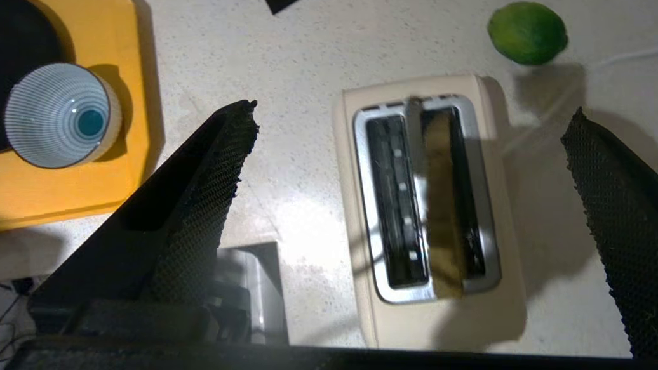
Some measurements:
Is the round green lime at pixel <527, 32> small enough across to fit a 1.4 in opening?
no
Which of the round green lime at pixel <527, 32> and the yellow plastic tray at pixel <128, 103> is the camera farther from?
the yellow plastic tray
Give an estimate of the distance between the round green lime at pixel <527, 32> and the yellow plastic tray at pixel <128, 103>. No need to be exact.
roughly 45 cm
